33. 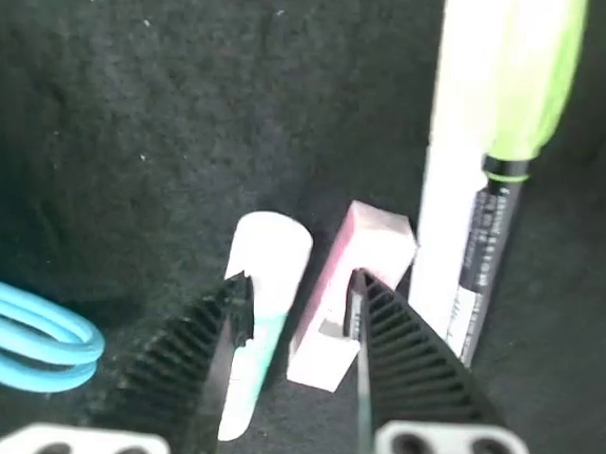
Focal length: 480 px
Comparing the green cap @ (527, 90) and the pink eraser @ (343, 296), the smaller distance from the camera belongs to the green cap.
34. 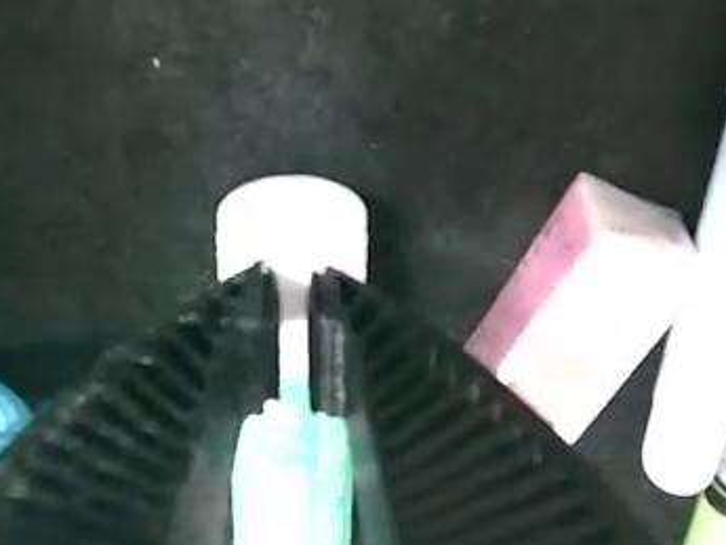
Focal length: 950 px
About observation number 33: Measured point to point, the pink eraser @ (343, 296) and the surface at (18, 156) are ten centimetres apart.
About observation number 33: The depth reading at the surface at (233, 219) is fourteen centimetres.
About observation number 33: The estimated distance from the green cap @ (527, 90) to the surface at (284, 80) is five centimetres.
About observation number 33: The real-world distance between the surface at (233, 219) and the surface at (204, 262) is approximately two centimetres.
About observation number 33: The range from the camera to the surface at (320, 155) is twelve centimetres.
